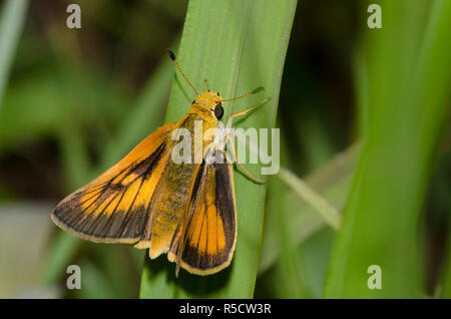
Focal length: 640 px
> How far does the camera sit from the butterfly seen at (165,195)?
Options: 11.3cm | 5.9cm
5.9cm
